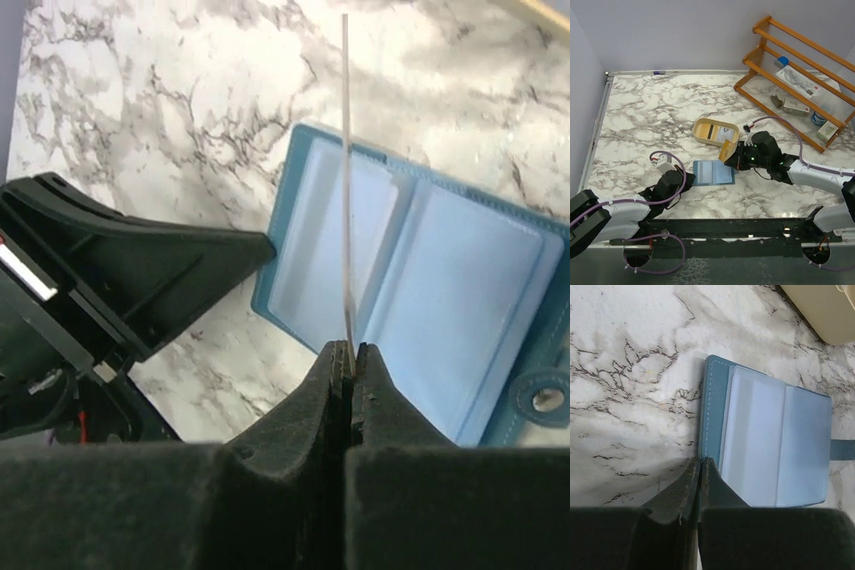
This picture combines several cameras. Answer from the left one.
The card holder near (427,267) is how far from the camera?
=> 205 mm
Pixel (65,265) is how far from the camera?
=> 254 mm
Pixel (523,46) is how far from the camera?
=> 180 mm
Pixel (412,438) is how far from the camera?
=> 76 mm
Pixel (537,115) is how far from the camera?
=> 177 mm
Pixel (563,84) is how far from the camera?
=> 170 mm
